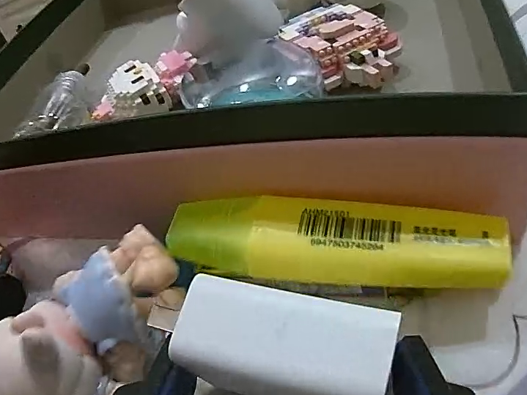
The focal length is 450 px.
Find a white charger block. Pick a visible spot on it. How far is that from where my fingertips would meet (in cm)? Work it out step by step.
Where the fingertips would meet: pixel (295, 357), depth ~ 12.9 cm
White charger block: pixel (310, 353), depth ~ 9.2 cm
Ahead = object depth - fingertip depth = 9.2 - 12.9 = -3.7 cm
Right of the fingertips ~ 0.3 cm
Down from the fingertips ~ -1.1 cm
Total distance = sqrt(ahead**2 + right**2 + down**2) = sqrt((-3.7)**2 + 0.3**2 + (-1.1)**2) = 3.9 cm
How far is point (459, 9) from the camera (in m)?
0.228
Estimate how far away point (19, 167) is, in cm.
15.3
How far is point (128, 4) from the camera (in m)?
0.320
